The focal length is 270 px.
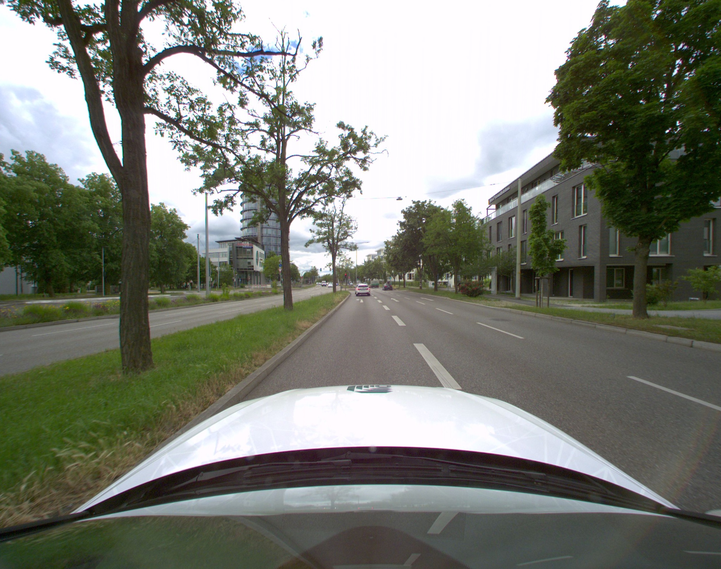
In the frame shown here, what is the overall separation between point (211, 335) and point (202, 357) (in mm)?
2718

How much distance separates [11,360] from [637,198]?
18.1 meters

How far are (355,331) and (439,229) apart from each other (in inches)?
767

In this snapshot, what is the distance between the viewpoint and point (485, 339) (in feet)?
23.8

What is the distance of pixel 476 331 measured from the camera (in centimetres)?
839

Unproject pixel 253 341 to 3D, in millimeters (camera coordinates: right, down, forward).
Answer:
(-2593, 1338, 6259)

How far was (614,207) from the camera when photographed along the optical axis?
31.2 feet

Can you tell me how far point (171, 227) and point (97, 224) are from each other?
407 inches

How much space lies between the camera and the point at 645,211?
913cm

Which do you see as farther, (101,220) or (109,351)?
(101,220)

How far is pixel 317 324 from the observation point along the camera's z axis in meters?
9.42

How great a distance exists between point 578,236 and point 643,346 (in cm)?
2056

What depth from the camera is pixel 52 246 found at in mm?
28509

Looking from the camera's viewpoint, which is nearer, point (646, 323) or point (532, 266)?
point (646, 323)

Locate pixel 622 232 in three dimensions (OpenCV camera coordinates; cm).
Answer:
(895, -172, 942)

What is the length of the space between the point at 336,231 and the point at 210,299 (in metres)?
15.3

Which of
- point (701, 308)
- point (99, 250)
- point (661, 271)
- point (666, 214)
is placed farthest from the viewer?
point (99, 250)

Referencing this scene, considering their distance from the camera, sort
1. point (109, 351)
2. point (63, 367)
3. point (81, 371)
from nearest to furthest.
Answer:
1. point (81, 371)
2. point (63, 367)
3. point (109, 351)

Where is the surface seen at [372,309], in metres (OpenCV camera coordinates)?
(0.42, 1.57, 16.18)

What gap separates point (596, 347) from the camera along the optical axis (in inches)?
239

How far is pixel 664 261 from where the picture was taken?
19832mm

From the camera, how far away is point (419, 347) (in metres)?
6.43

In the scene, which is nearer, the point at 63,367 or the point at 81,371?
the point at 81,371
